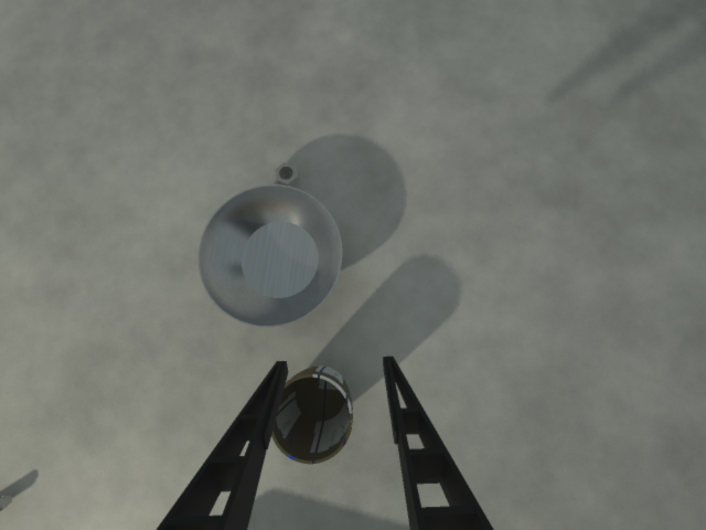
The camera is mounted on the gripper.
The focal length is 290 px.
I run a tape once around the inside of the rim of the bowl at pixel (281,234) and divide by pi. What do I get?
approximately 96 mm
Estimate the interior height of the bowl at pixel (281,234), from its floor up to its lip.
approximately 25 mm
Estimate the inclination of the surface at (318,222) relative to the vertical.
approximately 39 deg
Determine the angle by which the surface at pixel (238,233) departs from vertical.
approximately 43 deg
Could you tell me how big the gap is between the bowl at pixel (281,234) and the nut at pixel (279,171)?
approximately 19 mm
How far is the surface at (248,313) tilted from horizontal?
approximately 55 deg
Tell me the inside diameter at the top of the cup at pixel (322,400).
approximately 45 mm
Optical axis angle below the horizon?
approximately 82 deg
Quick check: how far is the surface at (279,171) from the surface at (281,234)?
approximately 50 mm
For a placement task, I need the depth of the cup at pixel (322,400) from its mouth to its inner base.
approximately 44 mm
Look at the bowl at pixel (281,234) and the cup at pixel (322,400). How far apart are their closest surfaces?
approximately 31 mm
